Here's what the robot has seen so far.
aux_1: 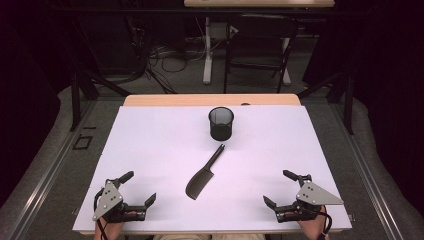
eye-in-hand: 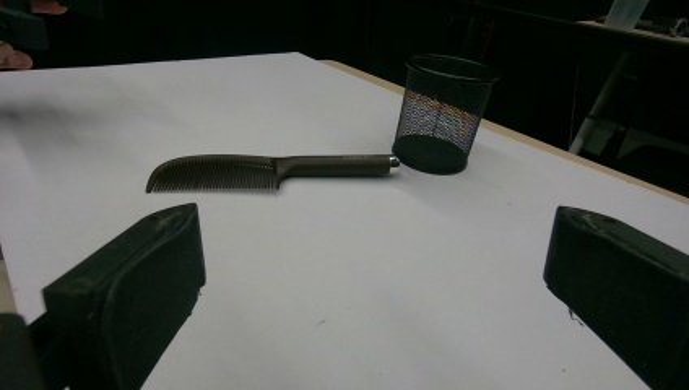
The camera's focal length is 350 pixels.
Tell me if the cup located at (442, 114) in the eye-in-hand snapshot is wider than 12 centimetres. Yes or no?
no
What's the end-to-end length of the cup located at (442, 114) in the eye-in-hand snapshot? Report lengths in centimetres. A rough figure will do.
12 centimetres
